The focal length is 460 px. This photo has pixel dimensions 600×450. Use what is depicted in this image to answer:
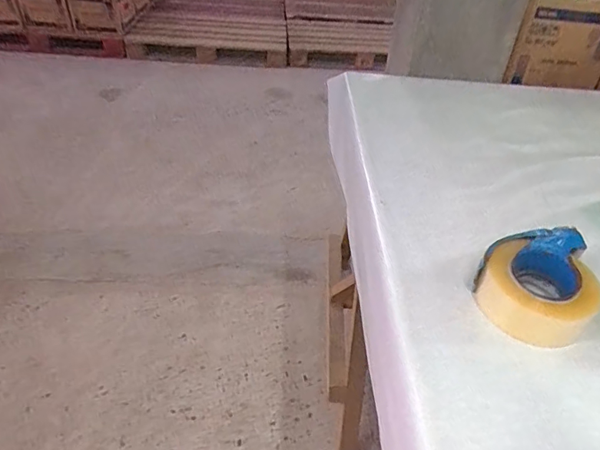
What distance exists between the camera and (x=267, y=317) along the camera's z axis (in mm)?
1467

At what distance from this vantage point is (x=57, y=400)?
1.200 m

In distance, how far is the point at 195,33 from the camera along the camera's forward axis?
233.0 centimetres

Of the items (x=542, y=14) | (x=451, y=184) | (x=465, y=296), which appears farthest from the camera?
(x=542, y=14)

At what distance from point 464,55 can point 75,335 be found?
4.323ft

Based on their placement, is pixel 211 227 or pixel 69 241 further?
pixel 211 227

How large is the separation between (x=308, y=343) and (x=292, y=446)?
0.316m

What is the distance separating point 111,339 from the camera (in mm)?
1374

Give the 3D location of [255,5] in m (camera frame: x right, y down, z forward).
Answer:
(-0.219, -1.086, 2.292)

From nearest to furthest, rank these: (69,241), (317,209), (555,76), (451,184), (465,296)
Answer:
(465,296), (451,184), (555,76), (69,241), (317,209)

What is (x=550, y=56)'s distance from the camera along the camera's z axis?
1.124 meters

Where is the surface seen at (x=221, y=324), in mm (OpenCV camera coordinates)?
(-238, 304, 1424)

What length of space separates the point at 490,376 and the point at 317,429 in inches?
33.26

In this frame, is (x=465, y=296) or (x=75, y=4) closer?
(x=465, y=296)

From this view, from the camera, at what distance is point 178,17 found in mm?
2117

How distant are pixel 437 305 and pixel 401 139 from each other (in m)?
0.411

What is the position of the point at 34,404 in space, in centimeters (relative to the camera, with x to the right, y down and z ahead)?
(-66.1, 44.7, 118.3)

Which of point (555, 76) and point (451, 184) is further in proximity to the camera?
point (555, 76)

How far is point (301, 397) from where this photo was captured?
4.179 feet

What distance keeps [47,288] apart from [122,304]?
238mm

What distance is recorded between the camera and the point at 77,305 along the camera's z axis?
57.08 inches

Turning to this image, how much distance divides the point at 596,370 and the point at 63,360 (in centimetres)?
129.2

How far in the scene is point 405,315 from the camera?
1.765 ft
